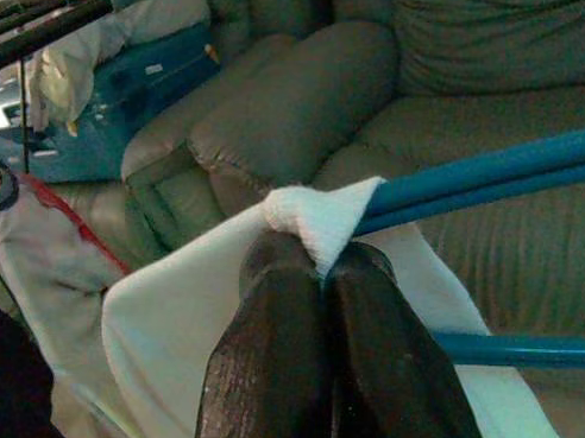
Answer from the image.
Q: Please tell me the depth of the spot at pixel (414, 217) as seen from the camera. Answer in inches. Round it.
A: Approximately 3in
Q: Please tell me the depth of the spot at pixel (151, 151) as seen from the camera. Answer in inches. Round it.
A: Approximately 35in
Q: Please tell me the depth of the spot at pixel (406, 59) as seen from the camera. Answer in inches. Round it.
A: Approximately 40in
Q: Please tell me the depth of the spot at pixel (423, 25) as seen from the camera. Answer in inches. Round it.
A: Approximately 38in
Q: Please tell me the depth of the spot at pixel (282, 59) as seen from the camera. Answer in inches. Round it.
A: Approximately 38in
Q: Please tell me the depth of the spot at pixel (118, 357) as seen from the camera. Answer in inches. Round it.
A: Approximately 5in
